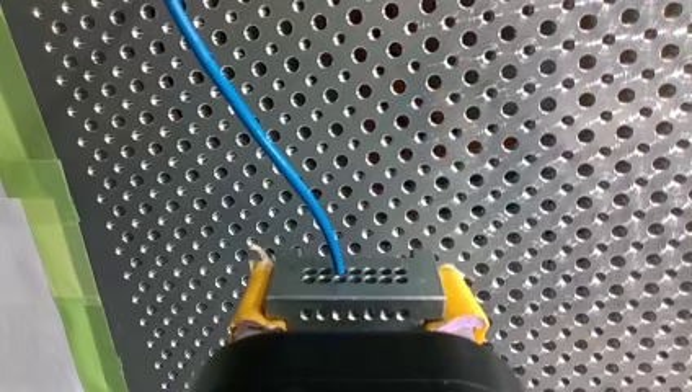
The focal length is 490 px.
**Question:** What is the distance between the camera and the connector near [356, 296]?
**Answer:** 11 cm

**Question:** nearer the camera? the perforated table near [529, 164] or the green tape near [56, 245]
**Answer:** the perforated table

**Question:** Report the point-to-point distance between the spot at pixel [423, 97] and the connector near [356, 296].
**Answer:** 19 cm

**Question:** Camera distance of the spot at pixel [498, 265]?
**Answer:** 31 cm

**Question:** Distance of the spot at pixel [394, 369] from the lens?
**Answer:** 8 cm

